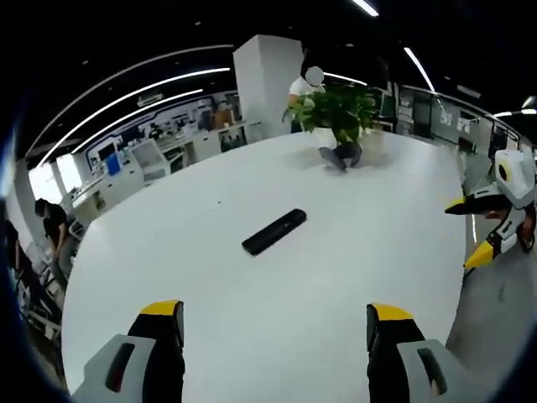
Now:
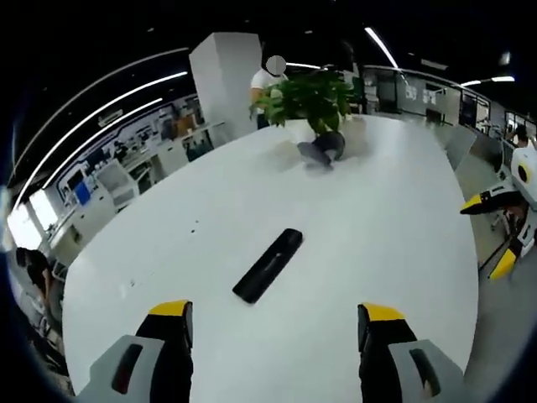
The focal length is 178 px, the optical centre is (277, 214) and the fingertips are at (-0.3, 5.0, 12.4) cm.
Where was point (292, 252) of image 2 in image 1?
[296, 225]
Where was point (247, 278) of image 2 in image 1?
[256, 237]
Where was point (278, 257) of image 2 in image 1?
[284, 226]
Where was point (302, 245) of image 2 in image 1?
[305, 222]
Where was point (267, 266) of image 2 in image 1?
[274, 231]
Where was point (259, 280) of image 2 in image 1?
[265, 239]
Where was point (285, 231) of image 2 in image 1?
[293, 210]
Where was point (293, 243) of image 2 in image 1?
[298, 220]
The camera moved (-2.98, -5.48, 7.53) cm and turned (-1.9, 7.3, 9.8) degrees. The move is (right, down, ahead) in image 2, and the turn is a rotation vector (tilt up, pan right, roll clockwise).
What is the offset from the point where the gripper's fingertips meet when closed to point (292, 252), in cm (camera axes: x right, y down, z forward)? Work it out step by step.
Same point in image 1: (296, 225)
Lens distortion: small
Corrected for the turn = (296, 225) rotated by (1.9, -7.3, -9.8) degrees = (274, 218)
Disparity in y = 218 - 252 = -34 px
Pixels from centre = 218 - 214 = 4 px
Depth = (focal length × move down - pixels from centre × move ahead) / disparity = (178 × (-5.48) - 4 × 7.53) / (-34) = (-975.44 - 30.12) / (-34) = -1005.56 / (-34) = 29.6 cm
Right of the camera = (x - centre x) × depth / focal length = (292 - 277) × 29.6 / 178 = 2.5 cm
Down from the camera = (y - centre y) × depth / focal length = (252 - 214) × 29.6 / 178 = 6.3 cm
From the fingertips = (right, down, depth) - fingertips = (2.5, 6.3, 29.6) - (-0.3, 5.0, 12.4) = (2.8, 1.3, 17.2) cm
Is that point where the fingertips would close? no
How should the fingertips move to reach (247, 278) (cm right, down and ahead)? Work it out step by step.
Same point in image 1: (256, 237)
Lens distortion: too large to triangulate
Depth ≈ 25.9 cm
Right of the camera ≈ -4.5 cm
Down from the camera ≈ 9.8 cm
From the fingertips = (right, down, depth) - fingertips = (-4.5, 9.8, 25.9) - (-0.3, 5.0, 12.4) = (-4.2, 4.8, 13.5) cm
Is that point where the fingertips would close? no
